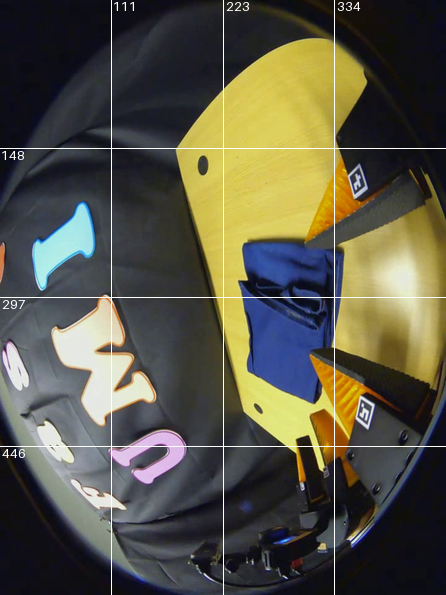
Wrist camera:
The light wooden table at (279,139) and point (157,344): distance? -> 0.580 m
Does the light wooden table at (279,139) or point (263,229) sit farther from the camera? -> point (263,229)
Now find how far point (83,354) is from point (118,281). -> 0.233 m
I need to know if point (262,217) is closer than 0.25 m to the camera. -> no
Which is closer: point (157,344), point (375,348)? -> point (375,348)
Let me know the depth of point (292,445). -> 0.522 m
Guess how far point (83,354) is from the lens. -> 0.392 m
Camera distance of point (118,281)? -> 0.456 m
